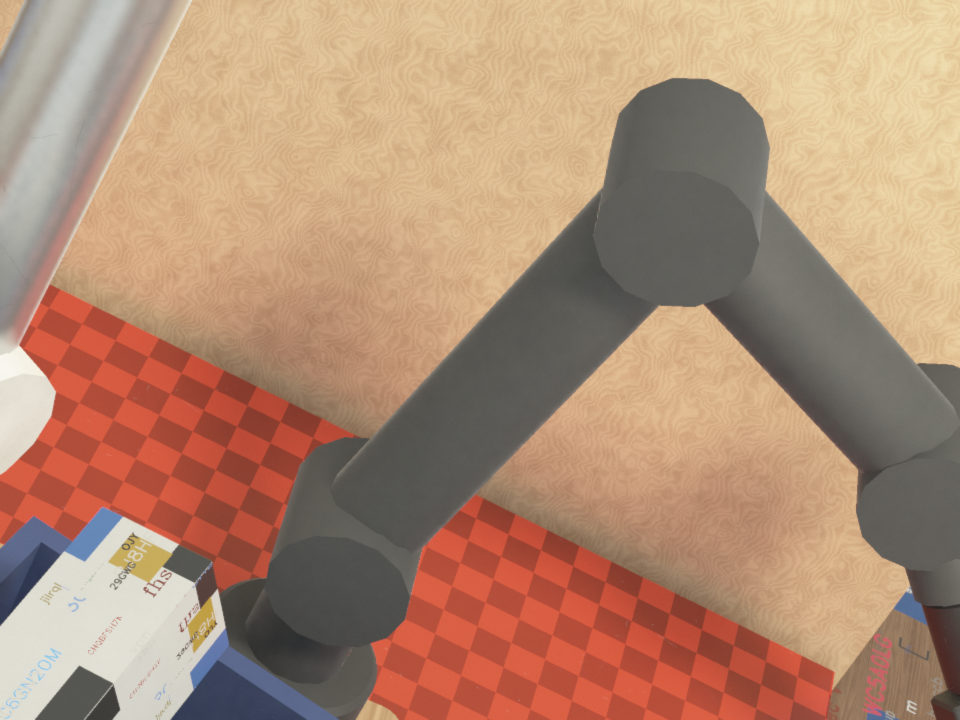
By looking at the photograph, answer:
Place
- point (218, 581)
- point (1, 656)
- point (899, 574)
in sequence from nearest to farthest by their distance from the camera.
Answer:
point (1, 656), point (218, 581), point (899, 574)

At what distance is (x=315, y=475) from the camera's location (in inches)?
59.28

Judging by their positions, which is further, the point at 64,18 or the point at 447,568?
the point at 447,568

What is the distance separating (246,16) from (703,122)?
15.94 inches

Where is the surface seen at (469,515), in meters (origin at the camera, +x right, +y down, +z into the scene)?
(-0.007, 0.099, 1.761)

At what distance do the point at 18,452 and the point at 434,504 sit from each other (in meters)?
0.23

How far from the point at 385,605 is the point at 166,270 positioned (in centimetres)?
36.4

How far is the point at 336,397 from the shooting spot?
1780 millimetres

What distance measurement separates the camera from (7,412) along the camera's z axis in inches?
57.39

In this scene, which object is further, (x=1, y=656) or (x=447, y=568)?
(x=447, y=568)

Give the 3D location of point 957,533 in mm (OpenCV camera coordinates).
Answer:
(256, 93, 1483)

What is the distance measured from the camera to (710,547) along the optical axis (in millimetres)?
1783

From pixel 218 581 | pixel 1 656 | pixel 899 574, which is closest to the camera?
pixel 1 656

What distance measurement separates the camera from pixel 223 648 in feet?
4.58

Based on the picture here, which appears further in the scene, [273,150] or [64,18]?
[273,150]

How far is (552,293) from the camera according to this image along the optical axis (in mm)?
1367

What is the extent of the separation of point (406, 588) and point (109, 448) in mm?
281

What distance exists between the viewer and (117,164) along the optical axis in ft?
5.62

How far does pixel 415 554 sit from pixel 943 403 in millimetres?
293

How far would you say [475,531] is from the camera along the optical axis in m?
1.75

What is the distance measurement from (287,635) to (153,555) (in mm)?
190

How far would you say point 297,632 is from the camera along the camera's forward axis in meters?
1.50

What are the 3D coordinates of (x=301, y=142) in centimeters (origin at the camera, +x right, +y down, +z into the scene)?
(-10.8, -13.2, 167.6)
